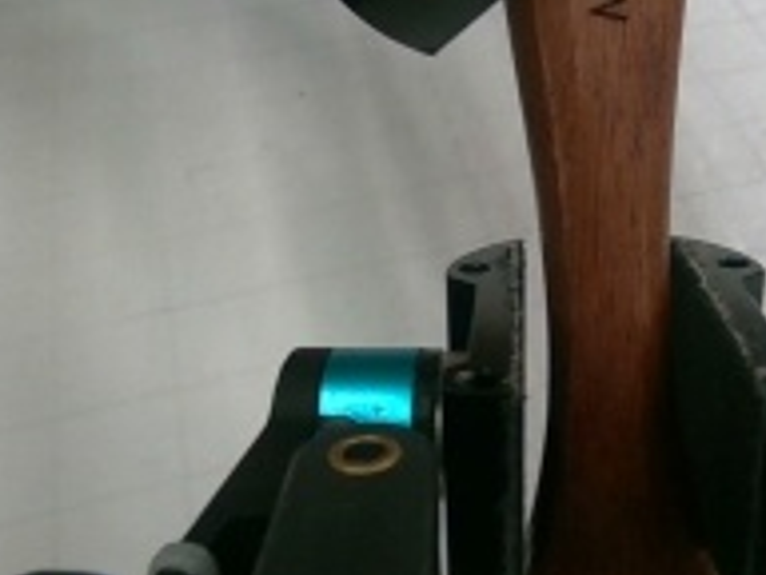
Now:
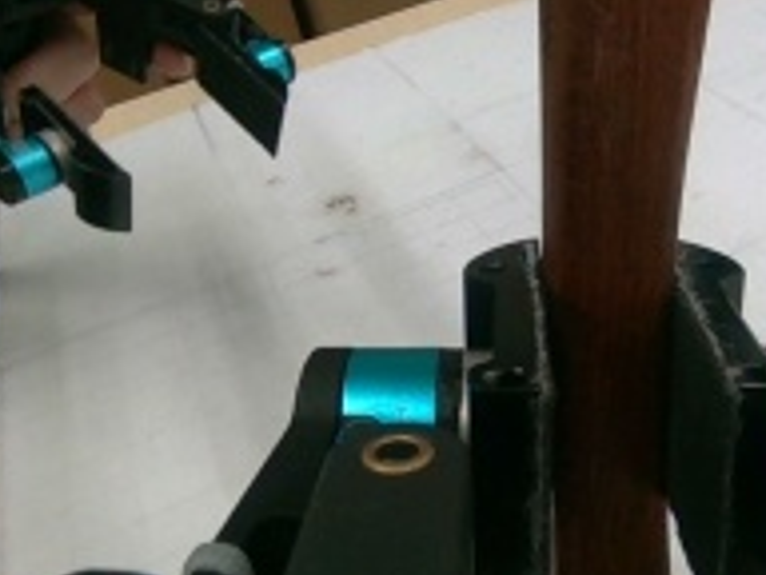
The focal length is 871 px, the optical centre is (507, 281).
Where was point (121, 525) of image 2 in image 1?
[145, 303]
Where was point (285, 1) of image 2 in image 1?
out of view
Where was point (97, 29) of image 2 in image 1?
out of view
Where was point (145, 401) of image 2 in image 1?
[194, 111]
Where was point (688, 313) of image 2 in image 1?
on the gripper
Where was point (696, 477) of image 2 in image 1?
on the gripper
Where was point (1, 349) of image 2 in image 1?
out of view
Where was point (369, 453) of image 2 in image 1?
on the gripper
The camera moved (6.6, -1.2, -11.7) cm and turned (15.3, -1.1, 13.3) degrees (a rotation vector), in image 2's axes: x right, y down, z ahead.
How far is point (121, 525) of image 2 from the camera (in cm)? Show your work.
In image 1: (145, 303)
Lens distortion: small
With the camera's turn undone = (145, 303) rotated by (-15.3, 1.1, -13.3) degrees = (188, 627)
Disparity in y = 627 - 525 = 102 px
Pixels from centre = 627 - 281 = 346 px
Depth = (focal length × move down - pixels from centre × move ahead) / disparity = (871 × (-1.2) - 346 × (-11.7)) / 102 = (-1045.2 - (-4048.2)) / 102 = 3003 / 102 = 29.4 cm
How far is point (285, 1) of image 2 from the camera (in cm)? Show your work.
In image 1: out of view, so can't triangulate
Depth ≈ 193.2 cm
